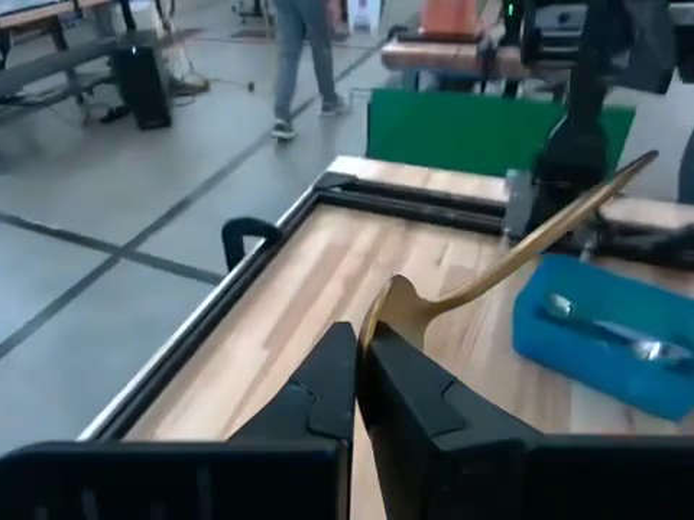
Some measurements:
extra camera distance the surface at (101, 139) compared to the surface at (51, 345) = 1.6 meters
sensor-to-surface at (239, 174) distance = 2.8 meters
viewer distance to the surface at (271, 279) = 0.7 meters
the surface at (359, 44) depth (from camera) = 5.1 meters
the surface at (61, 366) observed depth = 1.7 meters
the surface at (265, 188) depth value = 2.7 meters
